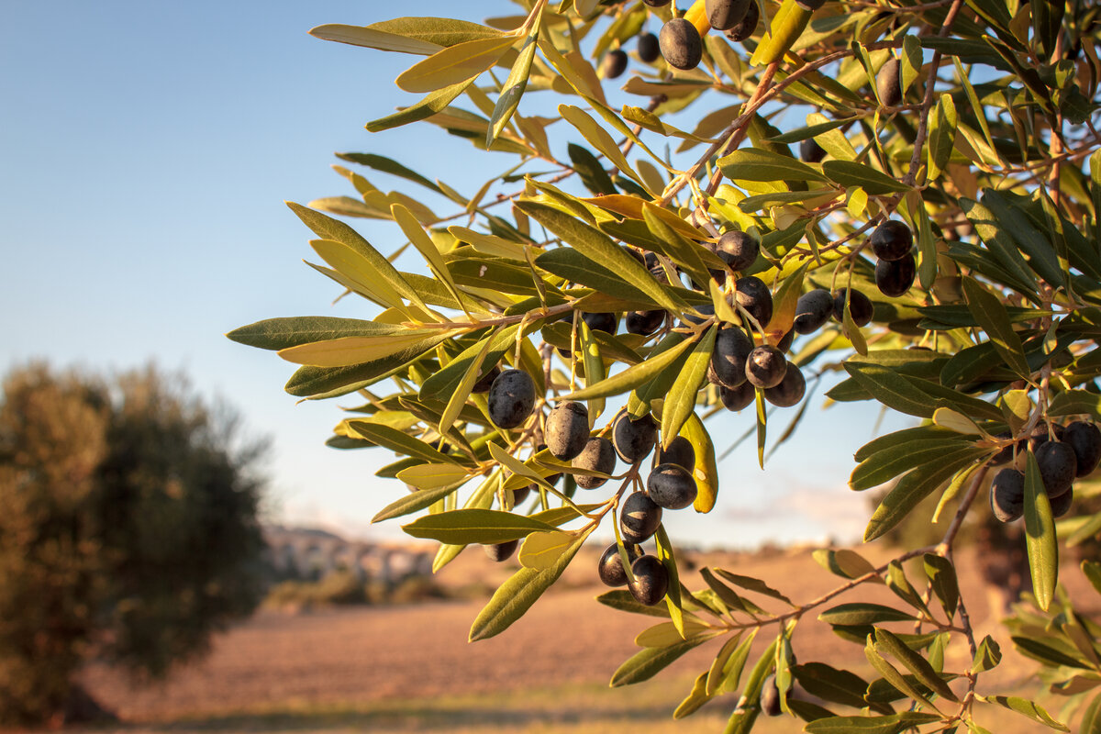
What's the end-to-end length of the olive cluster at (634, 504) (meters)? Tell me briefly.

I'd guess 0.07 m.

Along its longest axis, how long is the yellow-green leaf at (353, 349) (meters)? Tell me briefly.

Best guess, 0.06 m.

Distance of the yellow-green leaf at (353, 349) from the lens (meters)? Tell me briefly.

It's about 0.34 m away.

